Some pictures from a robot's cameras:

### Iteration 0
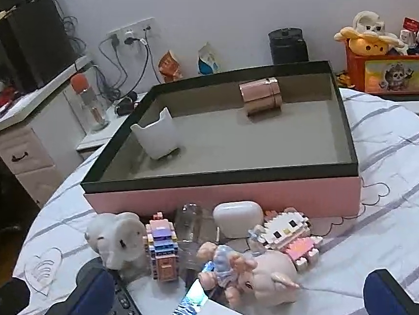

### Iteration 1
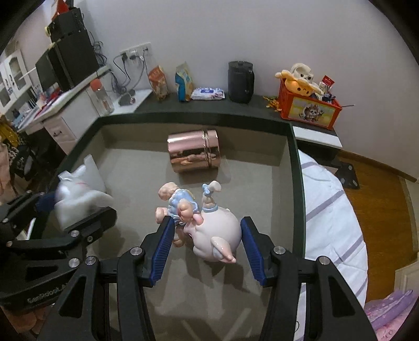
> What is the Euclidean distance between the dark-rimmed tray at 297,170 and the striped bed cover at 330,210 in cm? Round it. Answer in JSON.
{"value_cm": 8}
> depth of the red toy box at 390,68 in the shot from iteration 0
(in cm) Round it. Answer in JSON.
{"value_cm": 88}
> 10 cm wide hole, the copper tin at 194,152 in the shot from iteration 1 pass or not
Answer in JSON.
{"value": true}
